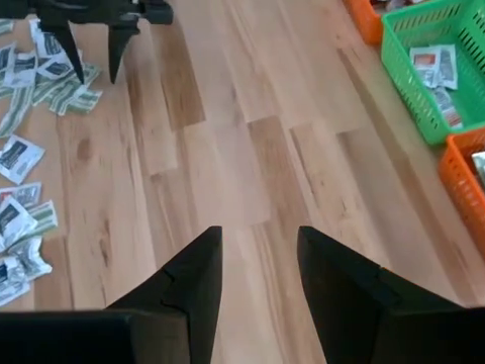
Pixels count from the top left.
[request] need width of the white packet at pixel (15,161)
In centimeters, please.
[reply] It's about 4.9 centimeters across.
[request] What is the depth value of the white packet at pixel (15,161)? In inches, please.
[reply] 15.5 inches from the camera.
